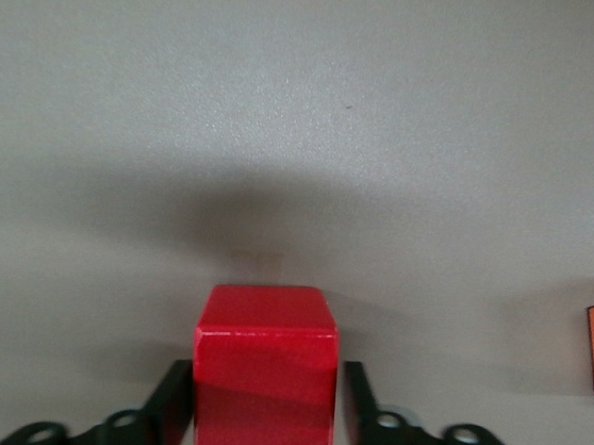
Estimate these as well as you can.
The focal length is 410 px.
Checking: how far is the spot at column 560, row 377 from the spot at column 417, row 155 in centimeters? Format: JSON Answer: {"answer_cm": 14.0}
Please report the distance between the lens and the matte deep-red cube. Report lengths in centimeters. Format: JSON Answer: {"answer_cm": 14.4}
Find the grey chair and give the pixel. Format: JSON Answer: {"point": null}
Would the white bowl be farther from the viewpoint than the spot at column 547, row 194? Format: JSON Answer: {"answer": null}
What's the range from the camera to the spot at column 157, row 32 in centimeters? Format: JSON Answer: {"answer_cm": 17.2}
